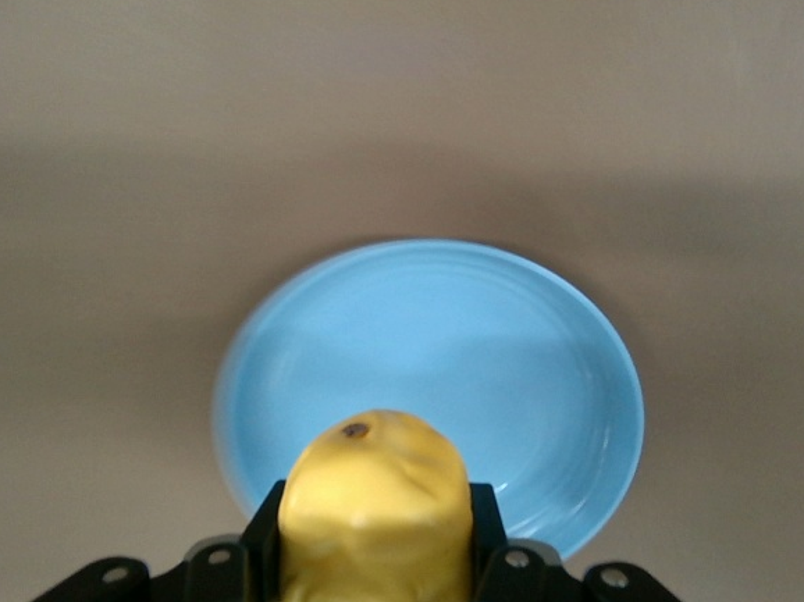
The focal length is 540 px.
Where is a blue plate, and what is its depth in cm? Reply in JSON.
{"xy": [461, 334], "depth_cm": 24.6}
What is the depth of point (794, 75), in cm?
20.9
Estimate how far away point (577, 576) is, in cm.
29.8
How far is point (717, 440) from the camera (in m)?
0.266
